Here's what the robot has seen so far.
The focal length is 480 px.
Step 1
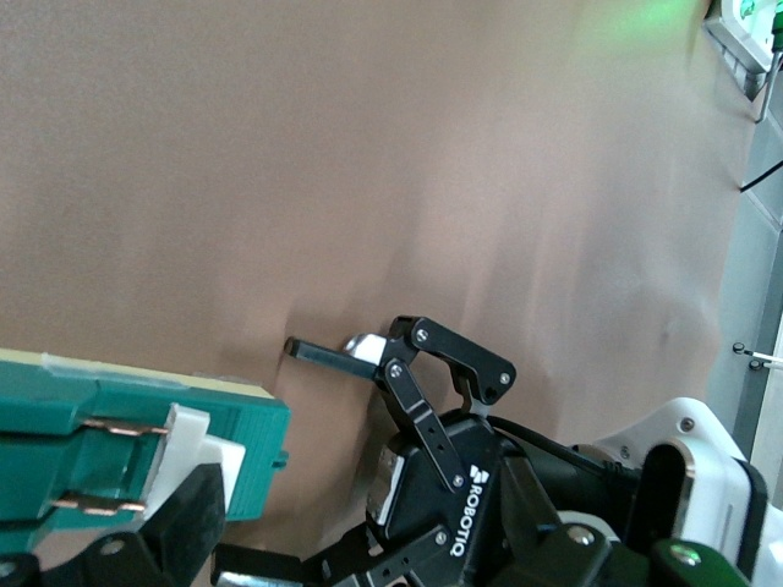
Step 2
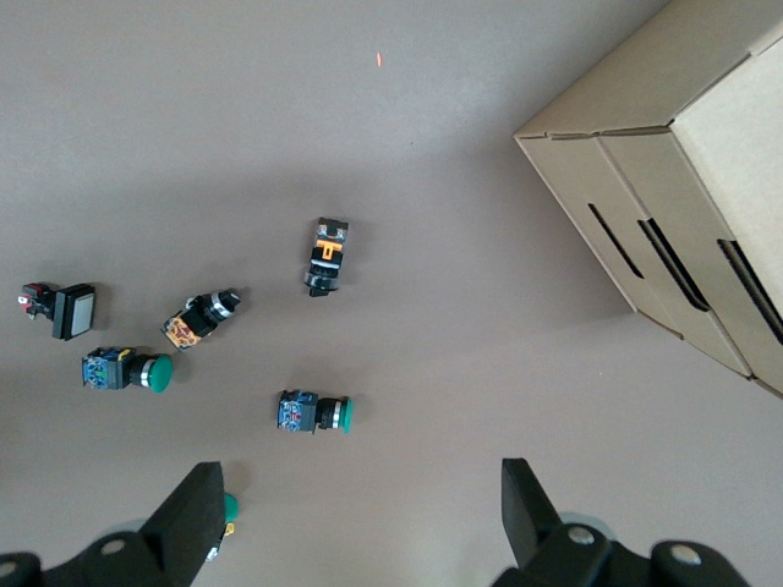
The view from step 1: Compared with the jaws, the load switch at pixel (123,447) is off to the left.
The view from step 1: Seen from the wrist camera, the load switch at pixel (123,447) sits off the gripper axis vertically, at 1.7 cm up.
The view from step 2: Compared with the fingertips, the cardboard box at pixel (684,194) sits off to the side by 17.1 cm to the right.
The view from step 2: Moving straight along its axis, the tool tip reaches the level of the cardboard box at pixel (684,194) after 10.5 cm.
